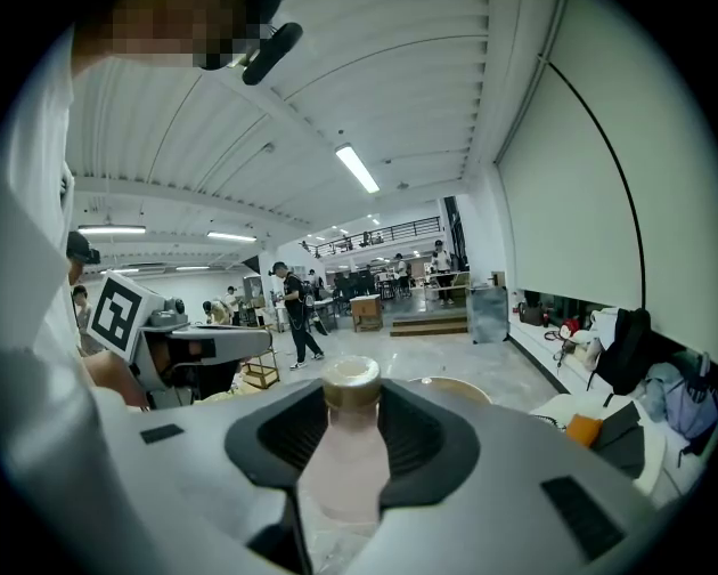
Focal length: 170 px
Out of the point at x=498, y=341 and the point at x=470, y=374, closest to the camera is the point at x=470, y=374.
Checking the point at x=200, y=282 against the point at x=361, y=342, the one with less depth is the point at x=361, y=342.
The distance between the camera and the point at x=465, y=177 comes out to 2.62 metres.
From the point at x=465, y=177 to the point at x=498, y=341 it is 2.88 metres.
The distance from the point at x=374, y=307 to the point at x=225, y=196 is 3.33 metres.
